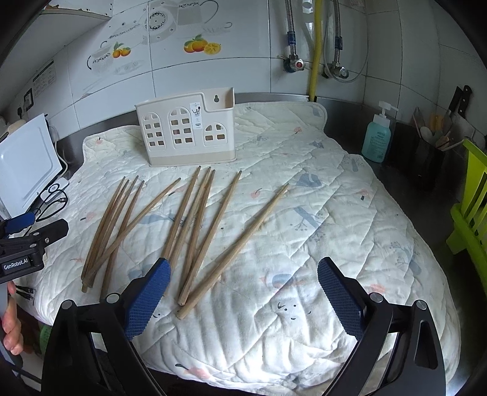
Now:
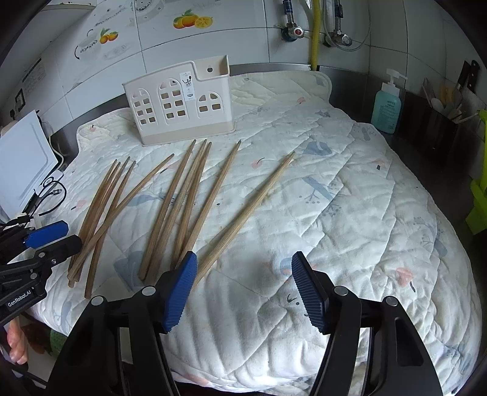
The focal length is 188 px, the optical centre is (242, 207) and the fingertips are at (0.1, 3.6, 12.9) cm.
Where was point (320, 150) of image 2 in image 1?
[311, 182]
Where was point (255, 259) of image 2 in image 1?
[253, 274]
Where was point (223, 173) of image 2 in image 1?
[226, 200]
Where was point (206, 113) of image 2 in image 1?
[211, 142]
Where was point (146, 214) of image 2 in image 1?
[158, 232]
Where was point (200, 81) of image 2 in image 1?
[207, 112]
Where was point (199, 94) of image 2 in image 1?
[206, 124]
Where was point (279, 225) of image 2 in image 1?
[273, 248]
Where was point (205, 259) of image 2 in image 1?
[212, 274]
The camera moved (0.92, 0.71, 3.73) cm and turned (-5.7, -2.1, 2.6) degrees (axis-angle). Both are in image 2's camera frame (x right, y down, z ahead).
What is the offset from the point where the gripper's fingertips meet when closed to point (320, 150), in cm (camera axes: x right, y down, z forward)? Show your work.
In image 1: (311, 182)
Lens distortion: small
Without the rotation = (311, 182) rotated by (5.7, 2.1, -2.6) degrees = (319, 159)
Parallax in y = 159 - 150 = 9 px, too small to triangulate
Depth by eye ~ 24.8 cm
Right of the camera ~ 11.4 cm
Down from the camera ~ -8.3 cm
Offset = (right, down, depth) - fingertips = (11.4, -8.3, 24.8) - (0.1, 3.6, 12.9) = (11.3, -11.9, 11.9) cm
Would closing now pinch that exact spot? no
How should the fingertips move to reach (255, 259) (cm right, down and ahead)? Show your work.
In image 1: (253, 274)
Lens distortion: small
Without the rotation = (253, 274) rotated by (5.7, 2.1, -2.6) degrees = (262, 253)
Parallax in x = 262 - 255 = 7 px, too small to triangulate
Depth by eye ~ 14.5 cm
Right of the camera = (x - centre x) * depth / focal length = (255 - 242) * 14.5 / 188 = 1.0 cm
Down from the camera = (y - centre y) * depth / focal length = (259 - 207) * 14.5 / 188 = 4.0 cm
Offset = (right, down, depth) - fingertips = (1.0, 4.0, 14.5) - (0.1, 3.6, 12.9) = (0.9, 0.4, 1.6) cm
Would closing now pinch that exact spot? maybe
